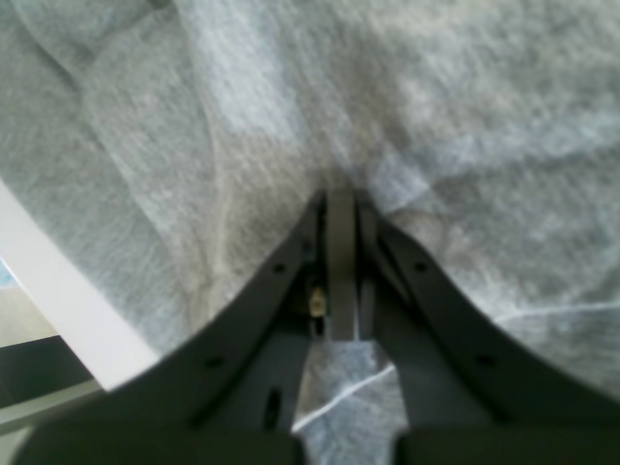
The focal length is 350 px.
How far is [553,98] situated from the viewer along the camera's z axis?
0.091 metres

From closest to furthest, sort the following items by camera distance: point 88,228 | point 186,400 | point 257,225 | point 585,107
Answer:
1. point 186,400
2. point 585,107
3. point 257,225
4. point 88,228

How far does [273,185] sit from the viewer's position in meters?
0.124

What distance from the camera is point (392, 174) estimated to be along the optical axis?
0.368 feet

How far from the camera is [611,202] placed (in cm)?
9.0

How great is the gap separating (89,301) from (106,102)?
0.091 meters

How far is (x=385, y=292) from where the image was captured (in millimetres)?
85

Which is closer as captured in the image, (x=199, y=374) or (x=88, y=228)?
(x=199, y=374)

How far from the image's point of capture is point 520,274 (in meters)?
0.098

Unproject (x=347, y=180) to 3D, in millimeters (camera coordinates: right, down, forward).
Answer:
(13, -18, 123)

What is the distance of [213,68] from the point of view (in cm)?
13.1

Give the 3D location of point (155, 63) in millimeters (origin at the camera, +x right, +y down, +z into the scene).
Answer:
(-61, -68, 150)

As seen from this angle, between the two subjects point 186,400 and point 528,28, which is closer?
point 186,400

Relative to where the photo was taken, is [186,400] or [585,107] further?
[585,107]

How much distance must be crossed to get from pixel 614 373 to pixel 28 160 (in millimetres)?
249

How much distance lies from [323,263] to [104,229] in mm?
120

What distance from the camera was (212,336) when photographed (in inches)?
2.60

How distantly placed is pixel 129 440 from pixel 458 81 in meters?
0.111

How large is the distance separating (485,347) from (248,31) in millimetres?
123

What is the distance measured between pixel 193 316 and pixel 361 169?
94 millimetres

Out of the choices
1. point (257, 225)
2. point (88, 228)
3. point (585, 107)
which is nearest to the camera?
point (585, 107)

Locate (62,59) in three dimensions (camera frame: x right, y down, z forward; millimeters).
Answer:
(-113, -80, 176)

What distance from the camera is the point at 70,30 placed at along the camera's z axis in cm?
17.0
